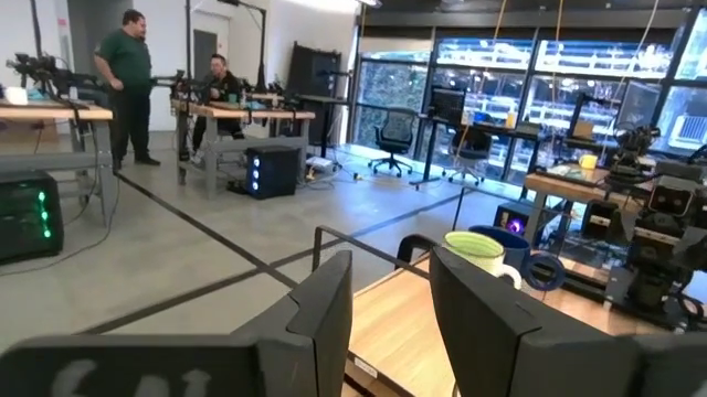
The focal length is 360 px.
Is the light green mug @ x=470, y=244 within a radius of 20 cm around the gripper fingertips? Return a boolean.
false
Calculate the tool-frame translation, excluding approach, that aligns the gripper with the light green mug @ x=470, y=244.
15.4 cm right, 18.2 cm down
